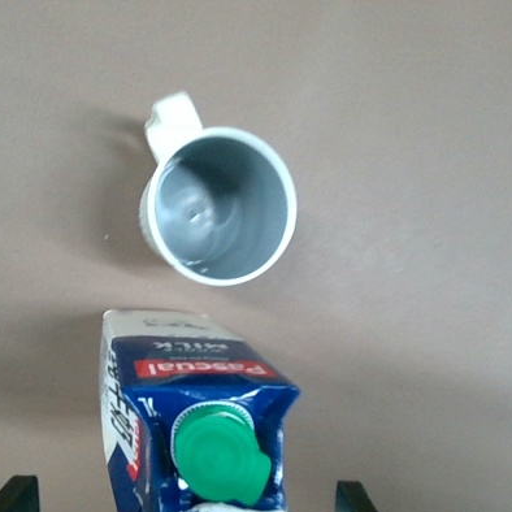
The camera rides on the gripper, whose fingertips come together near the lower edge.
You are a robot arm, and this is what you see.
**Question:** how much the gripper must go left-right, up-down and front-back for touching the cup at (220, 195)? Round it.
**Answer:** 1 centimetre right / 13 centimetres up / 21 centimetres forward.

